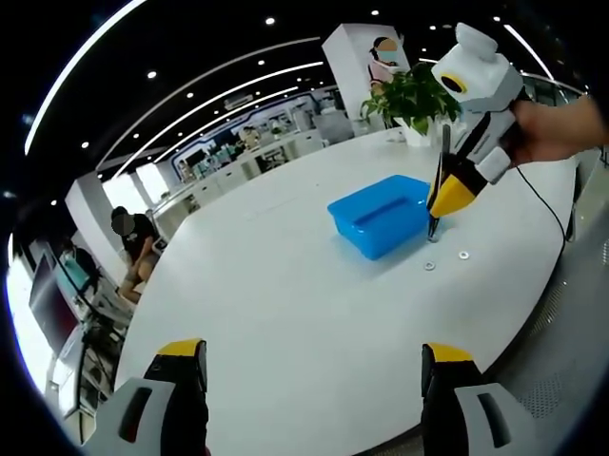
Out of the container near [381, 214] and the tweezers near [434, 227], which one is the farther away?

container

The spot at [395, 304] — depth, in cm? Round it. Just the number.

22

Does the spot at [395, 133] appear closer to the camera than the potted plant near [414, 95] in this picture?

no

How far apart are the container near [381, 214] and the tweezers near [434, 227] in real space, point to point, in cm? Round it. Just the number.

17

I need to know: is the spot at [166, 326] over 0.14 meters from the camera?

yes

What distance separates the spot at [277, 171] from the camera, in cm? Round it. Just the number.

95

